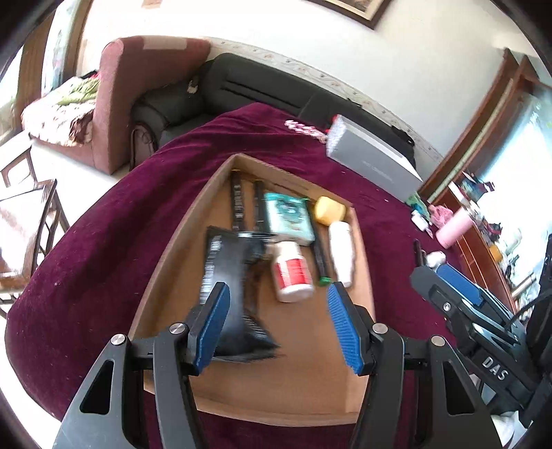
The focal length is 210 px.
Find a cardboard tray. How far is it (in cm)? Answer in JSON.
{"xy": [165, 255], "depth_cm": 14.4}
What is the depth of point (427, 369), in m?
0.05
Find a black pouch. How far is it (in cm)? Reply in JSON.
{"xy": [234, 276], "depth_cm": 15.5}
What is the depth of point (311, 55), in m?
1.17
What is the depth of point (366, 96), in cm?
131.6
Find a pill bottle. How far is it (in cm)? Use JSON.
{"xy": [291, 273], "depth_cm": 18.7}
